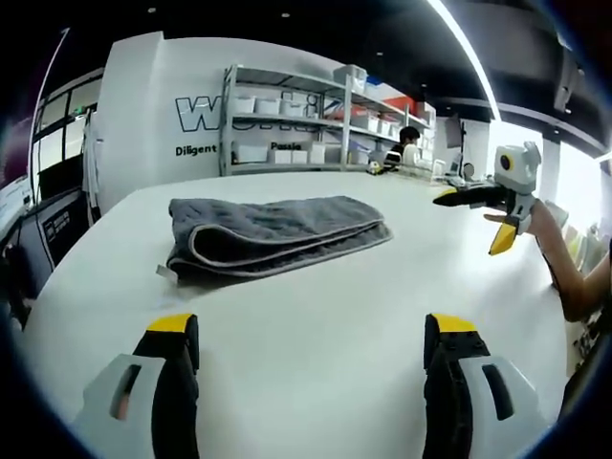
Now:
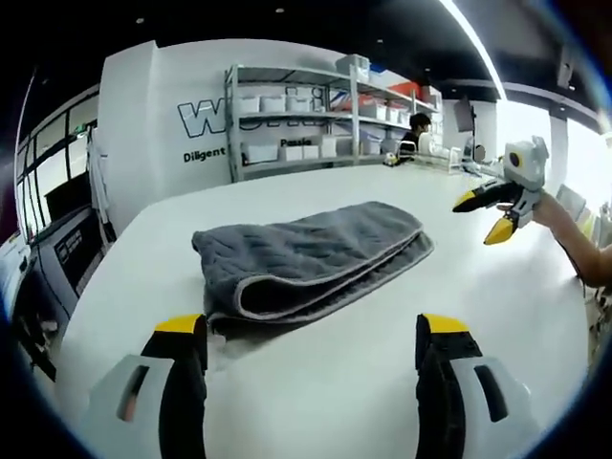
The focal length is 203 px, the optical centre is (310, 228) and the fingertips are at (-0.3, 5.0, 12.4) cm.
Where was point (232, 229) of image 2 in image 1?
[205, 201]
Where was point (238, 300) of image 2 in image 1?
[191, 242]
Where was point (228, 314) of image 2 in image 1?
[185, 259]
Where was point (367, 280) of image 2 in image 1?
[315, 253]
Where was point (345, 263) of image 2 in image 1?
[295, 234]
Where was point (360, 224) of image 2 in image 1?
[321, 210]
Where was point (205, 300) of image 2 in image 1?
[171, 252]
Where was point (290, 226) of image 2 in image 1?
[256, 205]
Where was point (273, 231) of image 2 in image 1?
[239, 207]
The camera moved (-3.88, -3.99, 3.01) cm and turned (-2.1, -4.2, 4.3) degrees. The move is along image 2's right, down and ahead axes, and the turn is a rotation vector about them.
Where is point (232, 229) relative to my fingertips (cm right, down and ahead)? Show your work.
Same point in image 1: (205, 201)
Lens distortion: too large to triangulate
Depth ≈ 24.0 cm
Right of the camera ≈ -9.6 cm
Down from the camera ≈ 0.0 cm
Offset = (right, down, depth) - fingertips = (-9.6, 0.0, 24.0) - (-0.3, 5.0, 12.4) = (-9.3, -5.0, 11.6) cm
If I closed now, would that point be between the fingertips? no
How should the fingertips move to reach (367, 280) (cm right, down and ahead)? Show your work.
Same point in image 1: (315, 253)
Lens distortion: too large to triangulate
Depth ≈ 22.3 cm
Right of the camera ≈ 6.6 cm
Down from the camera ≈ 6.0 cm
Offset = (right, down, depth) - fingertips = (6.6, 6.0, 22.3) - (-0.3, 5.0, 12.4) = (6.9, 1.0, 9.9) cm
If I closed now, would that point be between the fingertips? no
